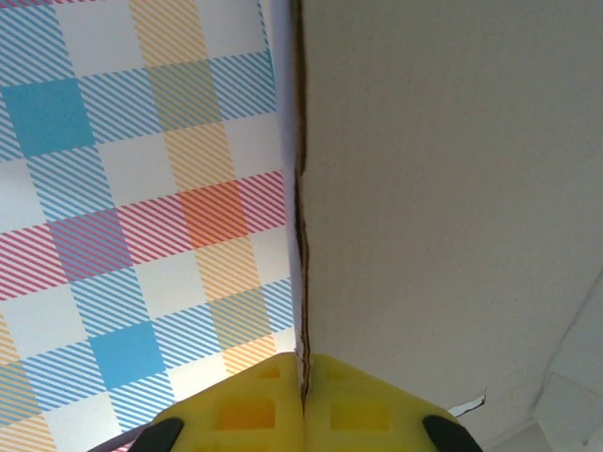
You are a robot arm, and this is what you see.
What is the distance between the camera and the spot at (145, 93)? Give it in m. Roughly 0.527 m from the viewpoint.
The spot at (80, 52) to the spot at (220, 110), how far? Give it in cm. They're about 19.0 cm apart.
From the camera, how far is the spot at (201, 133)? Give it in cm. Depth: 55.9 cm.
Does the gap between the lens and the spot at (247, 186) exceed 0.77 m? nope
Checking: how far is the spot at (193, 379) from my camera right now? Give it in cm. 61.1 cm.
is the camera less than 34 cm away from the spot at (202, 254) nope
